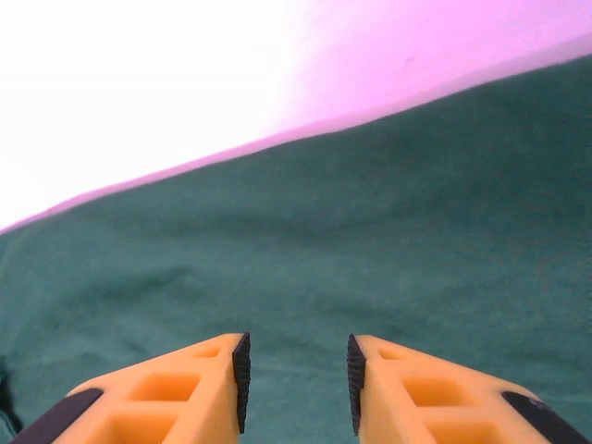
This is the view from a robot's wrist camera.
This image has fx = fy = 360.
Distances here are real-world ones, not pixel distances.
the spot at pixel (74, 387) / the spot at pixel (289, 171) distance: 20.7 centimetres
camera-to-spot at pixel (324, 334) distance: 15.8 centimetres
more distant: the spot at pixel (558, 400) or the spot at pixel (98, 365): the spot at pixel (98, 365)
